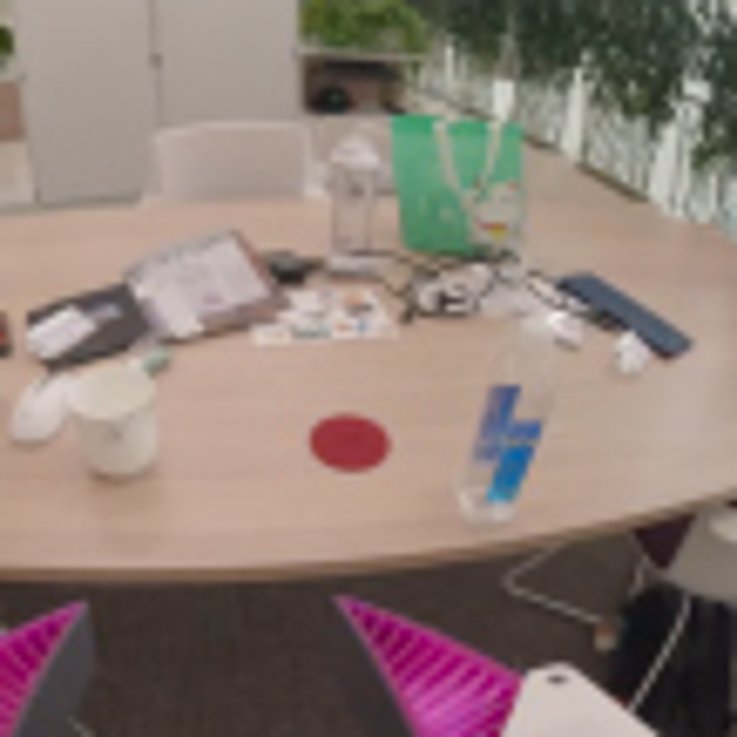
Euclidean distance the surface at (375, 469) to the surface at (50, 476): 35.2 cm
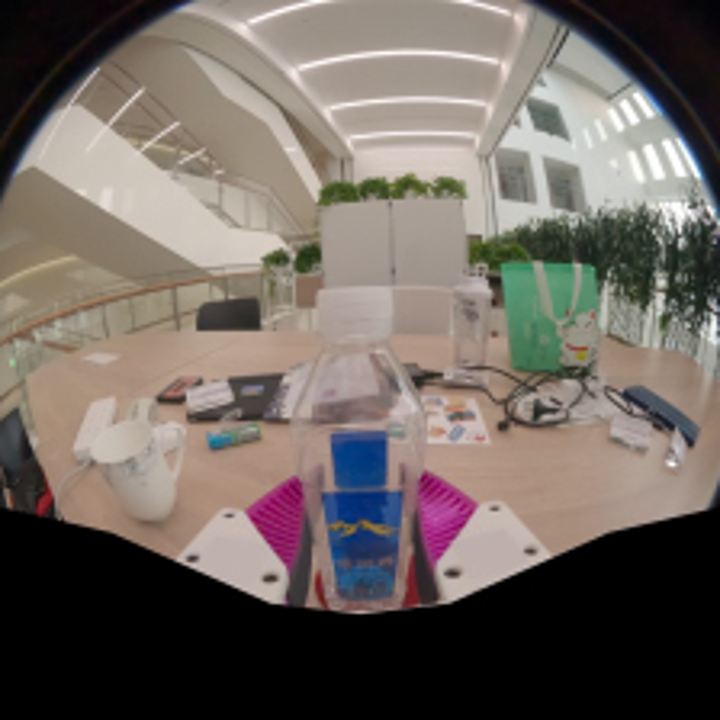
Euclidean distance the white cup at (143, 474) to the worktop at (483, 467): 37.7 cm
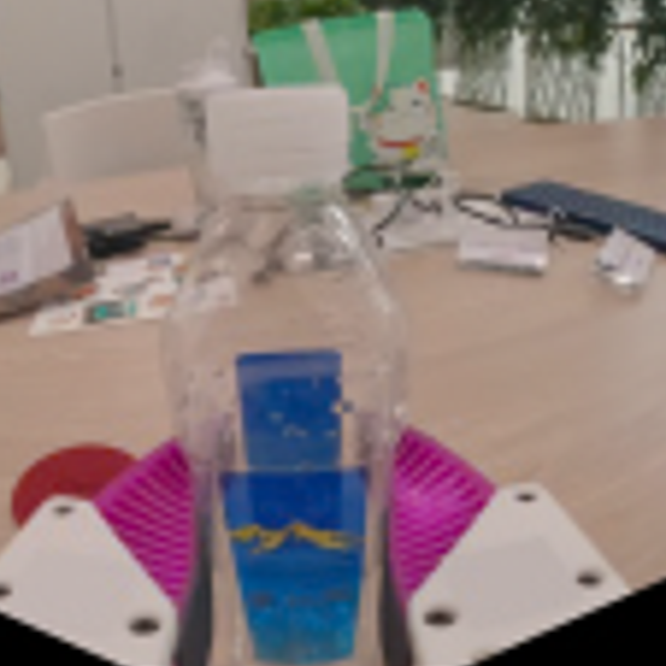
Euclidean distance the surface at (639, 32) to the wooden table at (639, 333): 278.4 cm
